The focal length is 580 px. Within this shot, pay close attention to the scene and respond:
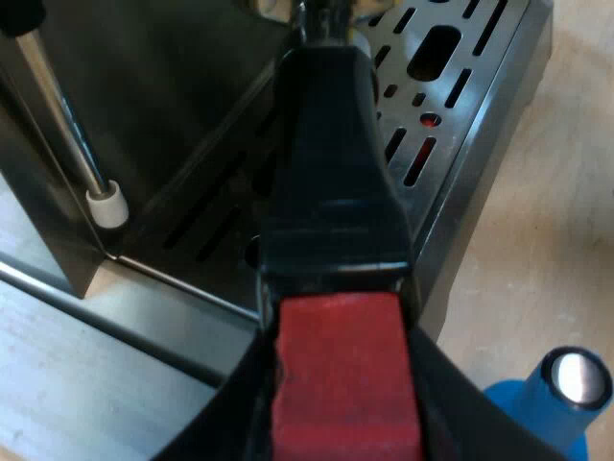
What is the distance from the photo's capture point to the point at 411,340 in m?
0.107

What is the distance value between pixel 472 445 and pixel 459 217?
19.5 cm

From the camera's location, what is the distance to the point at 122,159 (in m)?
0.224

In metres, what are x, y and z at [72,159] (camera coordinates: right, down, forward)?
(-0.082, -0.029, 0.198)

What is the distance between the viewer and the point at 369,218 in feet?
0.330

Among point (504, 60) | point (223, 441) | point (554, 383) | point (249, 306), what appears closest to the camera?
point (223, 441)

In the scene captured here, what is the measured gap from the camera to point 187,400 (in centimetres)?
20.8

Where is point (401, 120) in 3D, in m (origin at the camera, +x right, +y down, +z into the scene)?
(0.044, -0.063, 0.294)

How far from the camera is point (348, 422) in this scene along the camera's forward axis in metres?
0.080

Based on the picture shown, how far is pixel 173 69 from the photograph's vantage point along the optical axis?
0.236 m

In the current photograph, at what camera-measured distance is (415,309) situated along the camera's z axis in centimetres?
10.0

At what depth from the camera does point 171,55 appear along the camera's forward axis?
0.757 ft

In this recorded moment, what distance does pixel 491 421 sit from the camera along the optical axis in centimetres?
8.1

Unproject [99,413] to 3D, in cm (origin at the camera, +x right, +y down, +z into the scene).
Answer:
(-7.5, 5.9, 20.4)

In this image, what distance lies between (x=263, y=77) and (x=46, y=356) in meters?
0.176

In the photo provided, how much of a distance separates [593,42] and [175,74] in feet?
1.124

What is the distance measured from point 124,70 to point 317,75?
0.103 m

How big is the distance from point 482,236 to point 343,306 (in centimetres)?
24.8

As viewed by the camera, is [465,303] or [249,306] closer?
[249,306]

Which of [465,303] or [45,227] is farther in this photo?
[465,303]

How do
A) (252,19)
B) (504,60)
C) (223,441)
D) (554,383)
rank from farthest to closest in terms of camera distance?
(504,60) → (252,19) → (554,383) → (223,441)

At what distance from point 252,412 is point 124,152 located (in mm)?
157

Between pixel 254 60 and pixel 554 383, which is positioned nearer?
pixel 554 383
